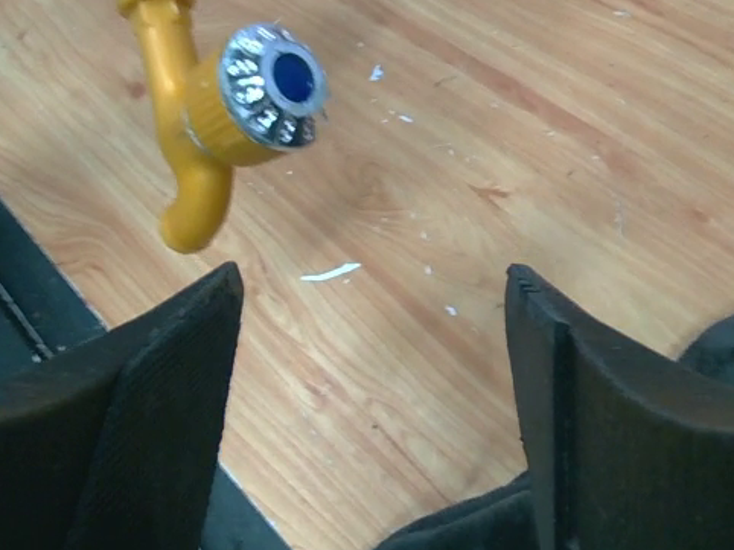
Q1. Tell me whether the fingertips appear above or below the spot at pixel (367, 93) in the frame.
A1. below

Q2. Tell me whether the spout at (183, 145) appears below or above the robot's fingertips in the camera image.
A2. above

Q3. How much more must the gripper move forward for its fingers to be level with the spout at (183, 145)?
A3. 7.0 centimeters

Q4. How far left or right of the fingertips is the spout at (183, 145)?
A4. 6.6 centimeters to the left

